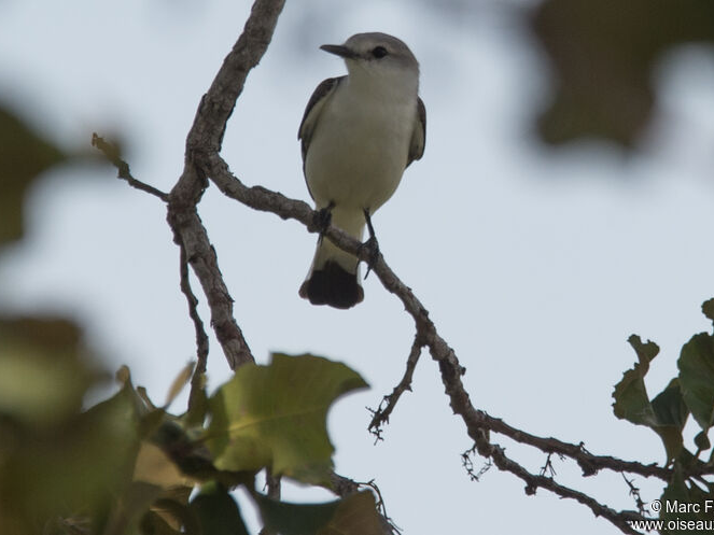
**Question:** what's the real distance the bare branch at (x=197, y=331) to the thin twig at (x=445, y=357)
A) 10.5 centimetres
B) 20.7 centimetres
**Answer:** A) 10.5 centimetres

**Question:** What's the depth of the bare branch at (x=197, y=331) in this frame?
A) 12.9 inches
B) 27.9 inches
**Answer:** B) 27.9 inches

